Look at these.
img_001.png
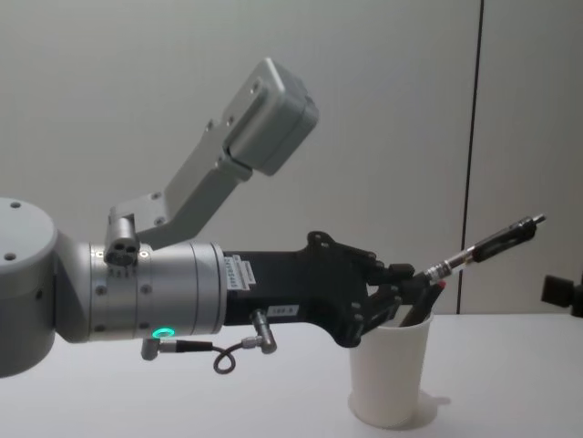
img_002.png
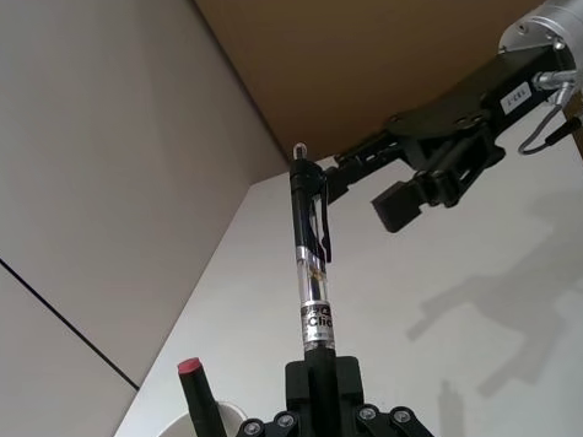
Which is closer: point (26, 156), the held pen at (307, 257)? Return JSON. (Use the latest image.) {"answer": "held pen at (307, 257)"}
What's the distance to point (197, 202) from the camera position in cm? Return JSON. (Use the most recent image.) {"answer_cm": 71.9}
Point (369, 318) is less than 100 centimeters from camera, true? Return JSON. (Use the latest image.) {"answer": true}
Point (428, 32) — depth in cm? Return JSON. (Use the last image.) {"answer_cm": 68.2}
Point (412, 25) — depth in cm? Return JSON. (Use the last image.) {"answer_cm": 68.0}
